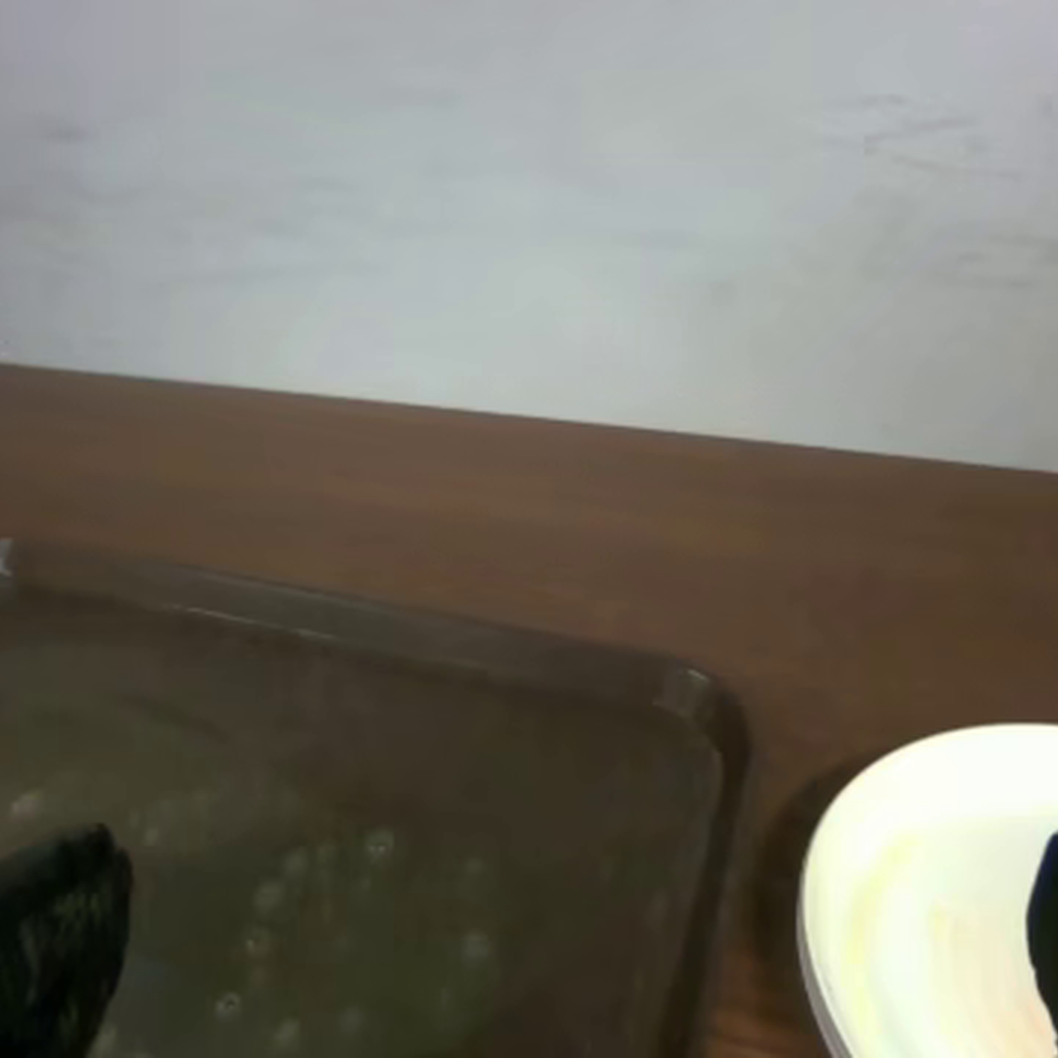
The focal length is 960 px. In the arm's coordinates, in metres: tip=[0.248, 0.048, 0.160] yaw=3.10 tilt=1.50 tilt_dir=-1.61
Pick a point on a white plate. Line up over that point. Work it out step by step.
White plate: pixel (938, 827)
Spot straight below the gripper: below the image
Offset right in the image ~ 0.121 m
Offset up in the image ~ 0.163 m
Image right, in the arm's axes = (cos(yaw), sin(yaw)) = (cos(3.10), sin(3.10)) = (-0.999, 0.042)
Image up, in the arm's axes = (-sin(yaw), cos(yaw)) = (-0.042, -0.999)
Move = offset right * image right + offset up * image up = 0.121 * (-0.999, 0.042) + 0.163 * (-0.042, -0.999) = (-0.128, -0.158) m
Goal = tip + move = (0.248, 0.048) + (-0.128, -0.158) = (0.120, -0.110) m
Distance to move = sqrt((-0.128)**2 + (-0.158)**2) = 0.203 m
Lined up to begin with (within 0.02 m)? 0.203 >= 0.02, so no
